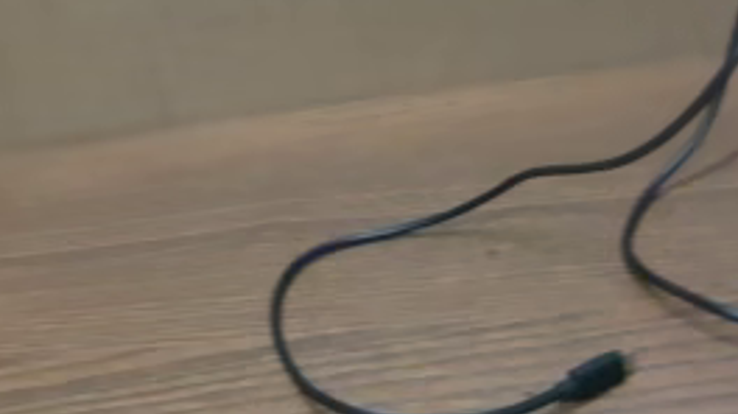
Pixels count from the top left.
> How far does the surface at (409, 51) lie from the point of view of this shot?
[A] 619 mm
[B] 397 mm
[A]
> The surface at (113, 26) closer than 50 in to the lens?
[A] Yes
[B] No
[A]
